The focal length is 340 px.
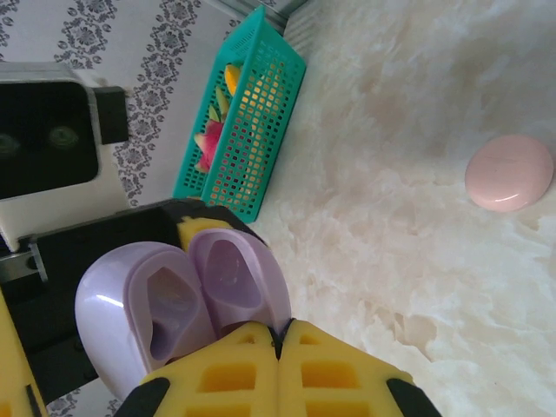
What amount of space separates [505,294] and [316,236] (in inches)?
8.53

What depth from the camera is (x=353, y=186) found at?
0.367 meters

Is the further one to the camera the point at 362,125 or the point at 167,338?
the point at 362,125

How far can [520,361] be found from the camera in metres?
0.191

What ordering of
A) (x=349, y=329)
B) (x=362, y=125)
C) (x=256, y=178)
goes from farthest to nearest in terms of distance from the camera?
(x=256, y=178), (x=362, y=125), (x=349, y=329)

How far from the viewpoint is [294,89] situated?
0.546 metres

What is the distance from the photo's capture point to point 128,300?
6.7cm

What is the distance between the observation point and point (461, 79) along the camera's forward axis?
10.95 inches

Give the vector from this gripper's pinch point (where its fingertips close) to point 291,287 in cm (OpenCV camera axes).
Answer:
(1.6, 5.7, 32.4)

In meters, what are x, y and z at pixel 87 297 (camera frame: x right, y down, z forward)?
(-0.043, 0.019, 0.076)

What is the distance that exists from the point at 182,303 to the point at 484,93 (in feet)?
0.903

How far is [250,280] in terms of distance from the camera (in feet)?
0.269

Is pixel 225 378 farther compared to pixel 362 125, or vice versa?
pixel 362 125

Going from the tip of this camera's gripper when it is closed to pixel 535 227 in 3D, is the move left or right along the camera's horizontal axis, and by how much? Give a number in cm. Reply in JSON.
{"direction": "right", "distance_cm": 15.3}

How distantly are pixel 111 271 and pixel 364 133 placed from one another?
0.342m

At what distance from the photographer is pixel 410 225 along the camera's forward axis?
0.934ft

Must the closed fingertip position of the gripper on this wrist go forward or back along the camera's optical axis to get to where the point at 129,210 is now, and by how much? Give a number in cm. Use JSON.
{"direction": "forward", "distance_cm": 6.9}

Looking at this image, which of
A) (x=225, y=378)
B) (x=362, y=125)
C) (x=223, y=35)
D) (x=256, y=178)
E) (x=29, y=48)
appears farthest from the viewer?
(x=223, y=35)

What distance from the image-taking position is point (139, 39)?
64.5 cm

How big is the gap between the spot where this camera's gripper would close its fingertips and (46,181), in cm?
10.6

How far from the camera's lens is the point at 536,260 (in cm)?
19.7

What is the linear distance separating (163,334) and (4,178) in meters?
0.093

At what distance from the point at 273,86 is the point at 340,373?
1.670 feet

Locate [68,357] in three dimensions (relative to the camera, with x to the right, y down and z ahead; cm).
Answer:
(-8.3, 5.7, 13.3)

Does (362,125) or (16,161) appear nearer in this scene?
(16,161)

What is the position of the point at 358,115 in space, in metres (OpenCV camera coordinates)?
(0.092, -0.112, 0.392)

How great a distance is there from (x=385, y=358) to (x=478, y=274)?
100mm
